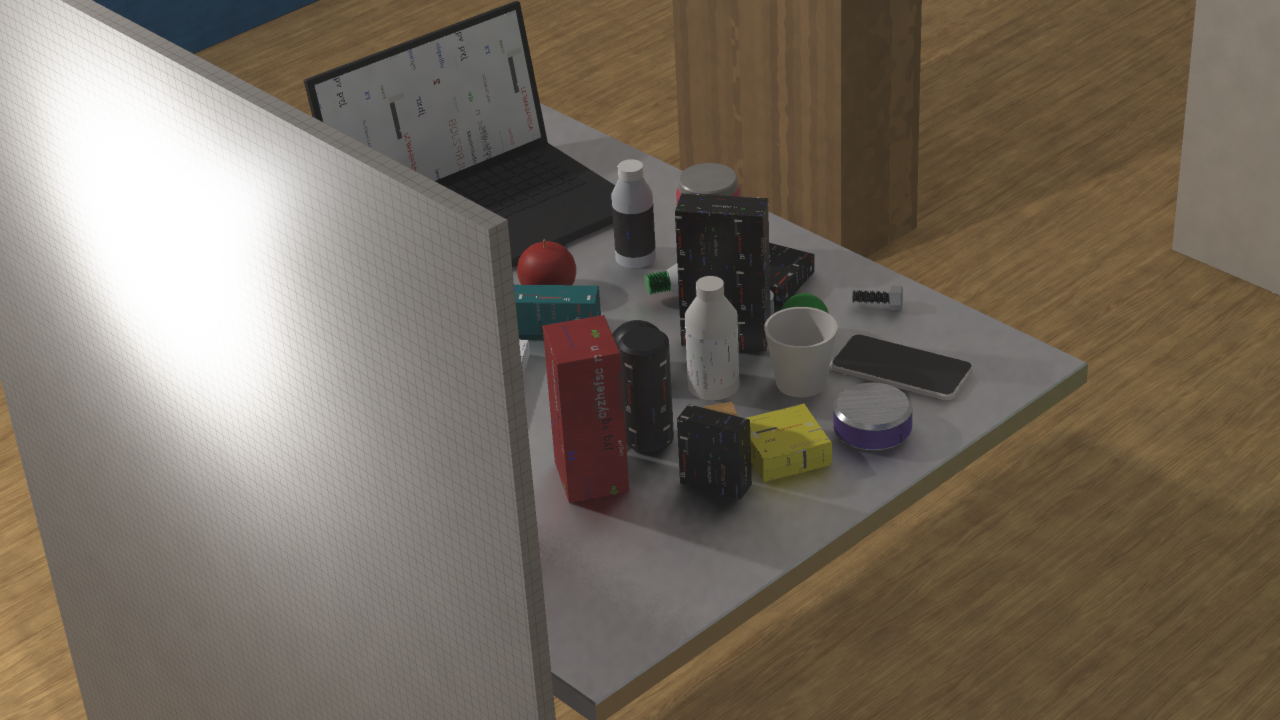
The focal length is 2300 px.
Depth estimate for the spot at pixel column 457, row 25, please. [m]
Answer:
Maybe 2.90 metres.
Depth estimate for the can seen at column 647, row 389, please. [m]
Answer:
Maybe 2.43 metres.
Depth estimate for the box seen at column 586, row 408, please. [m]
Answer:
Maybe 2.36 metres.
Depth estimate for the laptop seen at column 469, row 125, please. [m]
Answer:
Maybe 2.95 metres.
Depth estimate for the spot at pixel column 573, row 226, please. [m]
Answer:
Maybe 2.85 metres.
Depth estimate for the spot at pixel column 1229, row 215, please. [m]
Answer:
Maybe 4.02 metres.
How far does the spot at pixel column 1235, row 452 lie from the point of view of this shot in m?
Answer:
That's 3.66 metres.
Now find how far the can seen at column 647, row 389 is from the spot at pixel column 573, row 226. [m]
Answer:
0.47 metres or so.
